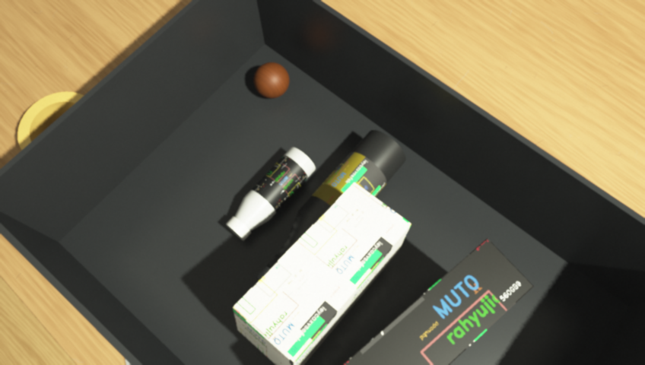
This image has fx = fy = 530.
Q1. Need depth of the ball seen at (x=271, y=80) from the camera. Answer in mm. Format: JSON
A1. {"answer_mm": 693}

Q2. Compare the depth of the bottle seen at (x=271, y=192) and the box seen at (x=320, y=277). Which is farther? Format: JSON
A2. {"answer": "bottle"}

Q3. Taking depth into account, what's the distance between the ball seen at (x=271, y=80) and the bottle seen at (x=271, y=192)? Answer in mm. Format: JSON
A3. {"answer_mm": 157}

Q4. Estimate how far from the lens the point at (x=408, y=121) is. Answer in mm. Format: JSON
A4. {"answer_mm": 650}

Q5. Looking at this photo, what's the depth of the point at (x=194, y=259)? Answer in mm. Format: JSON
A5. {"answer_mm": 653}

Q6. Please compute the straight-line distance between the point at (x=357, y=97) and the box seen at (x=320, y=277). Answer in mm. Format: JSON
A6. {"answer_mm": 286}

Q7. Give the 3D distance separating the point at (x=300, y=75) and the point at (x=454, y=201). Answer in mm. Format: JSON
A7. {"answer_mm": 277}

